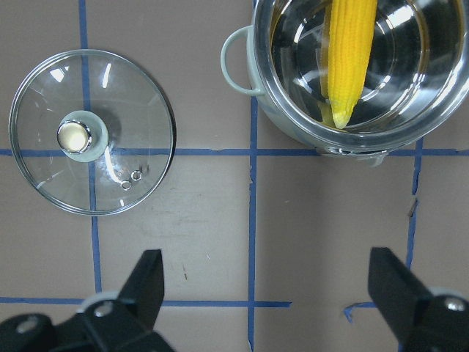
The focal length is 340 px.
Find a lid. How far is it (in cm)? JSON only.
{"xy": [93, 127], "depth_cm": 44.4}
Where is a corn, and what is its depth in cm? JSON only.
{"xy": [352, 16], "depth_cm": 38.1}
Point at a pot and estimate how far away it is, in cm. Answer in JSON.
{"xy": [418, 75], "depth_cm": 40.6}
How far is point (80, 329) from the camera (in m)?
0.094
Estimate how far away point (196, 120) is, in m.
0.474
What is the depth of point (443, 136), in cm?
48.4
